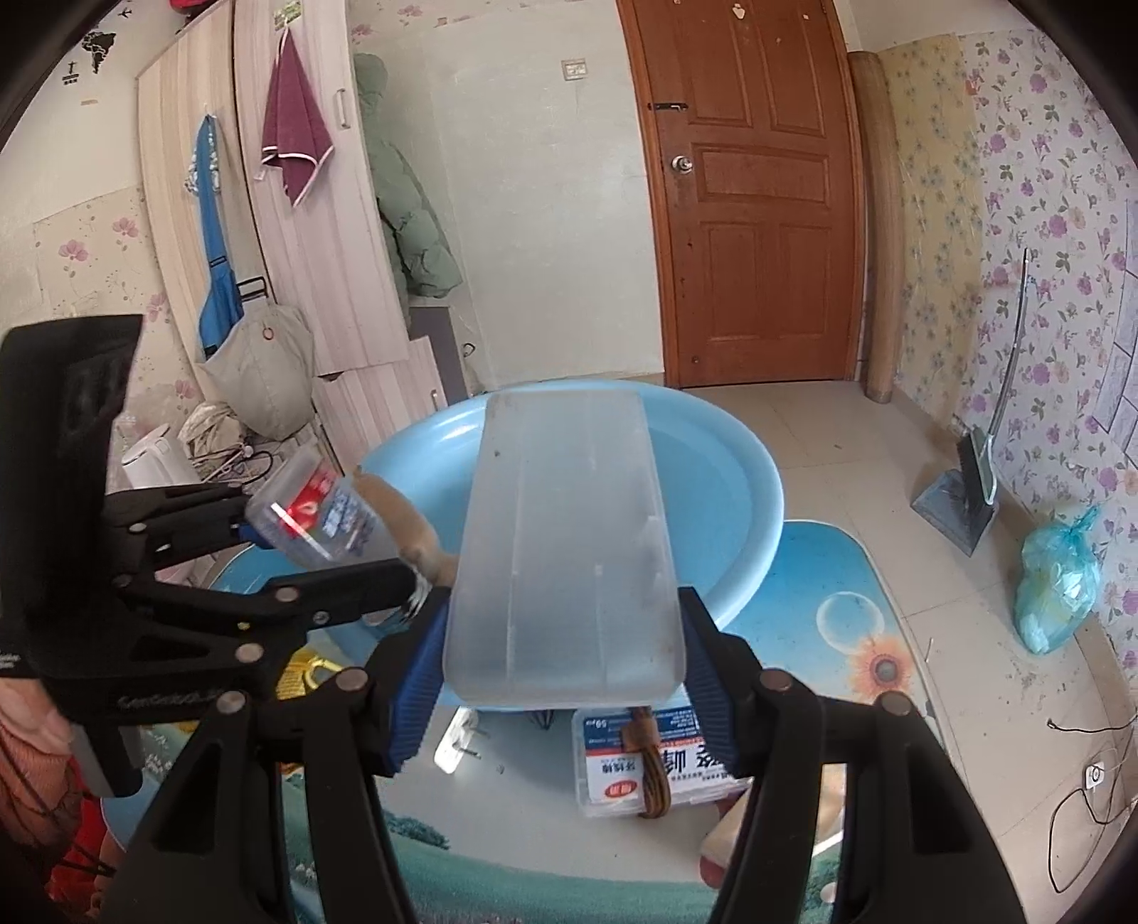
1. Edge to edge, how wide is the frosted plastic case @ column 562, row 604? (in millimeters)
Around 58 millimeters, I'd say.
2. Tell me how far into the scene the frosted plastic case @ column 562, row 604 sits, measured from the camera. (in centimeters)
It's roughly 11 centimeters from the lens.
